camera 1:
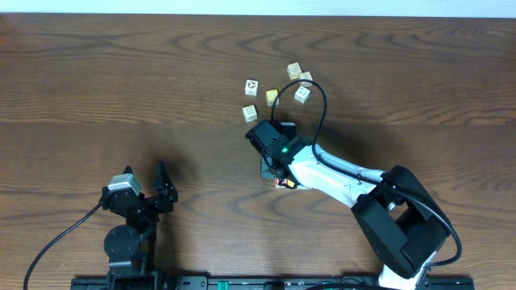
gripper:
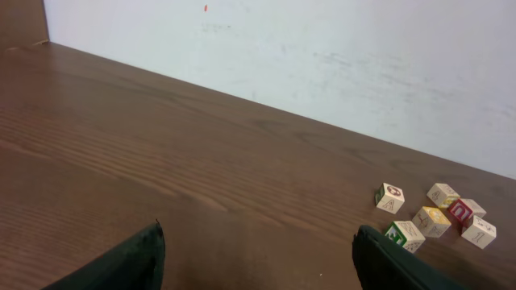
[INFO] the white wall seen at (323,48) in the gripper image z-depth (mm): 533
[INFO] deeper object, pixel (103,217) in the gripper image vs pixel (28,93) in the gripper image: pixel (28,93) in the gripper image
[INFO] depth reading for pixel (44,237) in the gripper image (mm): 237
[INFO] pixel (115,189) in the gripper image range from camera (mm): 303
